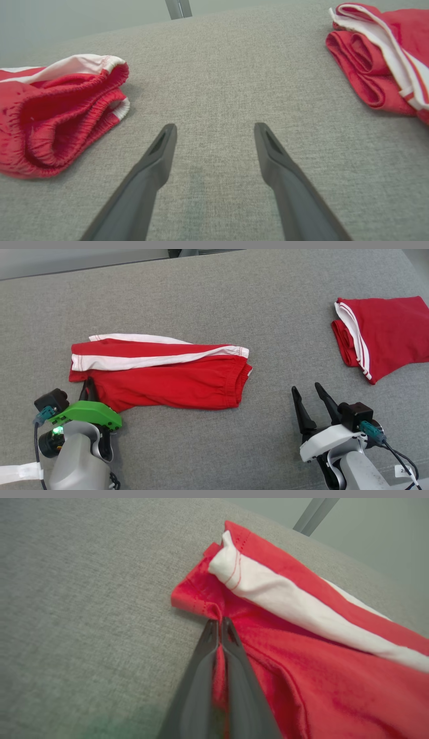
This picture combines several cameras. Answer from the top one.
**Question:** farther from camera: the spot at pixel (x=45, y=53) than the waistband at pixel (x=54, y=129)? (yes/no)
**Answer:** yes

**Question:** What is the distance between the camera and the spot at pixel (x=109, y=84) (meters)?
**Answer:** 0.158 meters

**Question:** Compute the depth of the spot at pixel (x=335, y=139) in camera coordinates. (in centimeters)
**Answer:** 13.0 centimeters

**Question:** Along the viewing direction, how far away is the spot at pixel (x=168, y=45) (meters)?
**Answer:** 0.243 meters

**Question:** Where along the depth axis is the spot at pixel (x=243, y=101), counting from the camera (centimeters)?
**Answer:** 16.1 centimeters

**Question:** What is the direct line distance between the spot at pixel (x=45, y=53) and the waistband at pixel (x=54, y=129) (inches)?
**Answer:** 11.6 inches

